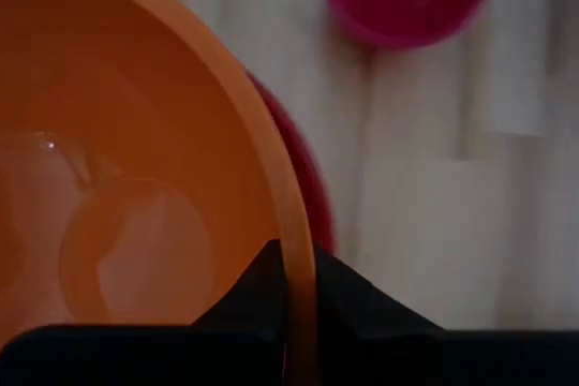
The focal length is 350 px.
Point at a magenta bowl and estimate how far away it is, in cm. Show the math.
Position in the image: (386, 23)
Edge pixels: (340, 24), (465, 24)
Size in pixels = 465 − 340 = 125 px
Physical size ≈ 8.5 cm
Depth = focal length × physical size ÷ size in pixels = 350 × 8.5 ÷ 125 = 23.8 cm
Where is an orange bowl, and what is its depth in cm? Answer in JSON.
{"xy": [105, 189], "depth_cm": 15.8}
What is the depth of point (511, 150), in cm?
27.5
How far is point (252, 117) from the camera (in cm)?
9.6
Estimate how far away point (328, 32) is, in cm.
29.6
